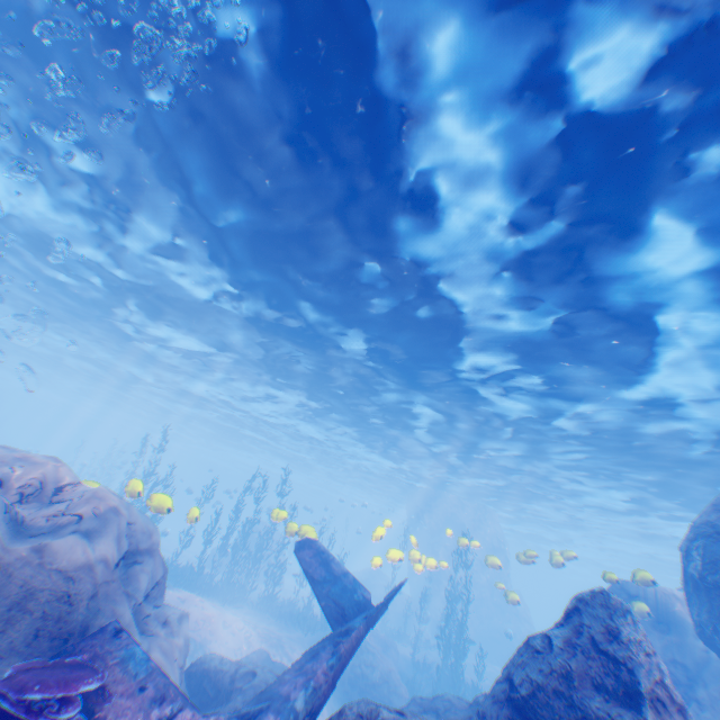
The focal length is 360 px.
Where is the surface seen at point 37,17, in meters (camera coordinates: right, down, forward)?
(-7.32, -7.78, 8.17)

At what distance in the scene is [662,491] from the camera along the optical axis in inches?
846

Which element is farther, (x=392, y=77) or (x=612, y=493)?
(x=612, y=493)

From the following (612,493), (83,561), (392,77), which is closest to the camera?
(83,561)

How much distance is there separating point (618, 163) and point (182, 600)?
66.1ft

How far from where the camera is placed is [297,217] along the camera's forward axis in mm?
11125

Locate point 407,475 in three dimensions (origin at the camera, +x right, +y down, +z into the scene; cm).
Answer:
(492, 1186, 3703)

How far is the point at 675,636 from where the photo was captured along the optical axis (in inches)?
444

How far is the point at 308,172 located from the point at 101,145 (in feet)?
22.0

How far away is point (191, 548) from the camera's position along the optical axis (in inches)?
1501

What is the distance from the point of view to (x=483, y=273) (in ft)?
35.9

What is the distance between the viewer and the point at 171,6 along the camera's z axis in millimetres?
7238

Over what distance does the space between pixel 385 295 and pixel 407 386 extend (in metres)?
7.25

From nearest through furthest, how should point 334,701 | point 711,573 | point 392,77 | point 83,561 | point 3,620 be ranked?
point 3,620, point 83,561, point 392,77, point 711,573, point 334,701

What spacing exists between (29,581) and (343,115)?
10.5 metres

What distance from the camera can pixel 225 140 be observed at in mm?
9508

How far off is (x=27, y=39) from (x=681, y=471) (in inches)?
1173

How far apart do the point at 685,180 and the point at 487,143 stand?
13.2ft

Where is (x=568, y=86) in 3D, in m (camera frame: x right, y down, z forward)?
(3.79, -4.98, 6.54)

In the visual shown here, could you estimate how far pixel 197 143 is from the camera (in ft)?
32.3

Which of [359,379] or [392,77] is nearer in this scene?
[392,77]

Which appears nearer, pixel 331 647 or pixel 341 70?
pixel 331 647

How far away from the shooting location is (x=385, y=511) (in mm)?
68312
